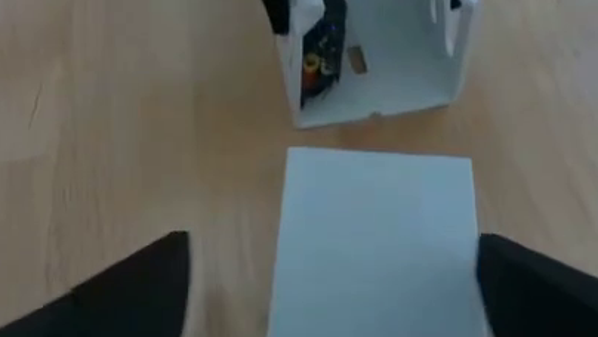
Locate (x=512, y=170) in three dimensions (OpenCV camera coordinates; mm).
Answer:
(65, 1, 148)

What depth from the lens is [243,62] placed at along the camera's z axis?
0.569 feet

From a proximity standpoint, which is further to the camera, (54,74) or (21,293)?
(54,74)

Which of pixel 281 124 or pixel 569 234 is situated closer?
pixel 569 234

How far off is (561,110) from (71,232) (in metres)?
0.160

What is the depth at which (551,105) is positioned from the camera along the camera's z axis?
0.162 meters

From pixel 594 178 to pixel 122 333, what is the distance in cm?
14.0

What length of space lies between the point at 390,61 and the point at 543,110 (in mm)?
53

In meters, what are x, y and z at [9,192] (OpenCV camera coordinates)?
(-0.091, 0.008, 0.147)

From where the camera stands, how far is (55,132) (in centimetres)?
16.0

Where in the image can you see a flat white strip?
(376, 291)

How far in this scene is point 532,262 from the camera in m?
0.087

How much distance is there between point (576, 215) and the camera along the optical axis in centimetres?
14.0

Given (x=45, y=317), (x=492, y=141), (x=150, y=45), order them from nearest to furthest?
1. (x=45, y=317)
2. (x=492, y=141)
3. (x=150, y=45)

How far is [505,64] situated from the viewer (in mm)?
173

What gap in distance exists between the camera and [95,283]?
3.06 inches

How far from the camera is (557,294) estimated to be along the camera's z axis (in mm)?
76

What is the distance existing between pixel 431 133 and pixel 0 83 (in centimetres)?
15.4
